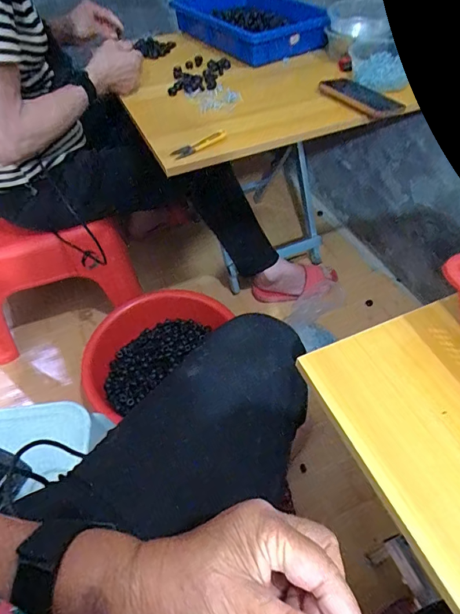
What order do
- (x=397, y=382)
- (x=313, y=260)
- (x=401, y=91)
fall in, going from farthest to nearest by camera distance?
(x=313, y=260) → (x=401, y=91) → (x=397, y=382)

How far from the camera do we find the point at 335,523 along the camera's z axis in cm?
76.1

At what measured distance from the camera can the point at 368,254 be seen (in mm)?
1199

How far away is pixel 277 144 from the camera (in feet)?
2.209

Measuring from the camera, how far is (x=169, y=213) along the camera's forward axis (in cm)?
120.6

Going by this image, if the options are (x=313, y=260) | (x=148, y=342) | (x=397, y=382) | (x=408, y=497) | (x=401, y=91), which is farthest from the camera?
(x=313, y=260)

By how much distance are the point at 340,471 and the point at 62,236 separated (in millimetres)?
738

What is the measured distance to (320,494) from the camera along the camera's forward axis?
0.792 metres

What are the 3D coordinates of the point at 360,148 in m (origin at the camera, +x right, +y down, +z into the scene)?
(0.359, -0.437, 1.094)

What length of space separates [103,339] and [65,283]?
22.2 cm

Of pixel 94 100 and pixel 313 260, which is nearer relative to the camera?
pixel 94 100

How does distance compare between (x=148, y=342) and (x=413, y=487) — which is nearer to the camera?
(x=413, y=487)

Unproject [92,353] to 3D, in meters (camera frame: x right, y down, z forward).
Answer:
(-0.310, 0.104, 0.903)

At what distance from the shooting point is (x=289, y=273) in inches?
41.73

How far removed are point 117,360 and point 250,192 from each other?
755 mm

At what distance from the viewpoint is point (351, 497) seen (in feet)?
2.554

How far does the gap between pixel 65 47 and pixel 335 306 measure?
2.757 feet

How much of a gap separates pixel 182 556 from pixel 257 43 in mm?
951

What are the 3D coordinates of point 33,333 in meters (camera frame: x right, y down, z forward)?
(-0.517, 0.069, 1.053)

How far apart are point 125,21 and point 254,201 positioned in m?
1.069

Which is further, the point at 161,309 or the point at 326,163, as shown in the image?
the point at 326,163

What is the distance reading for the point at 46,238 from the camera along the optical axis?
31.72 inches

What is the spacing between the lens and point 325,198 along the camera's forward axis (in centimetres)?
134.3
